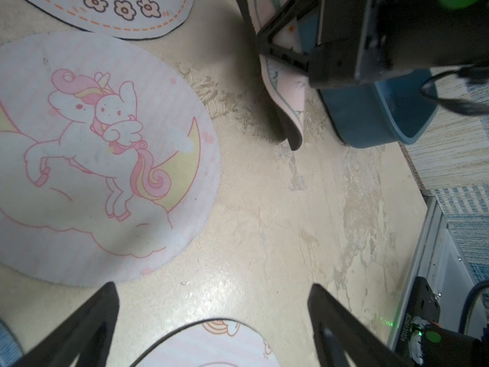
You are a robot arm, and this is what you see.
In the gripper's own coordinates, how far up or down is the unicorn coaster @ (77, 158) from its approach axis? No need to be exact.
Up: 36 millimeters.

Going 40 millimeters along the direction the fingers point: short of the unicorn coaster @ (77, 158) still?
Yes.

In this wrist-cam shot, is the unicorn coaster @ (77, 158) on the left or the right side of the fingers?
Left.

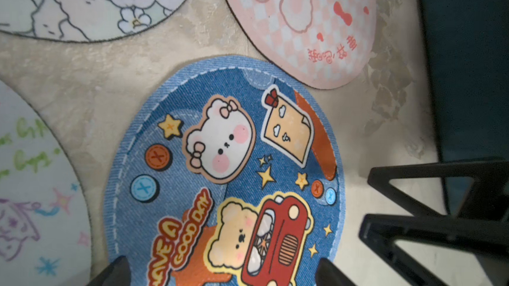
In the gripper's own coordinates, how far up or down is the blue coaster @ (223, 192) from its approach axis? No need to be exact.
Up: 13 millimeters.

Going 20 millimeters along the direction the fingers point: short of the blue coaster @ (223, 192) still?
Yes.

